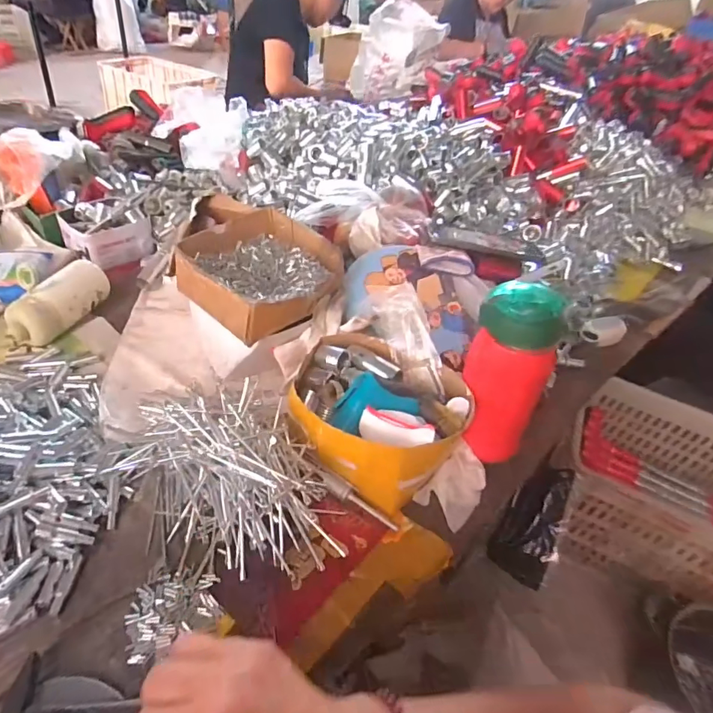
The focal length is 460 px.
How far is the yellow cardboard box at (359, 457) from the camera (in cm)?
49.5
